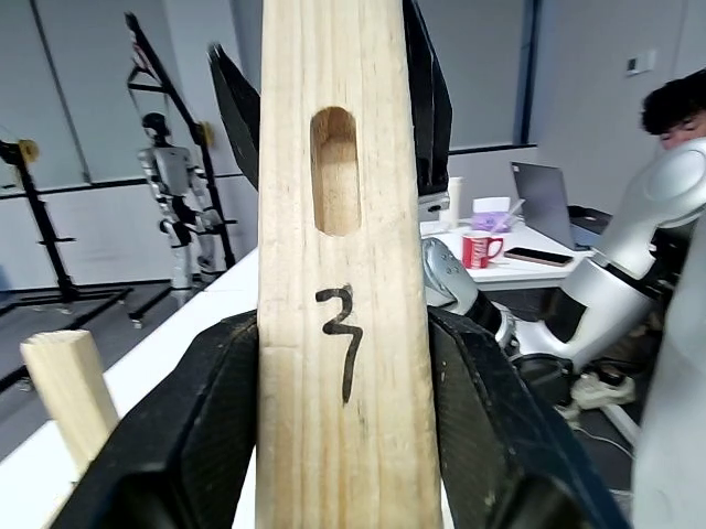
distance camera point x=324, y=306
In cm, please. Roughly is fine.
8 cm.

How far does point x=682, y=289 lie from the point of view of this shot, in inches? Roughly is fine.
Close to 9 in.

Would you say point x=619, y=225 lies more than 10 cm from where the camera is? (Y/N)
Y

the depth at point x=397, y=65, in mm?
Its depth is about 91 mm.

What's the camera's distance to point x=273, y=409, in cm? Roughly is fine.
It's 8 cm away.

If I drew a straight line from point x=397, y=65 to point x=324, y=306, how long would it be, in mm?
About 69 mm.

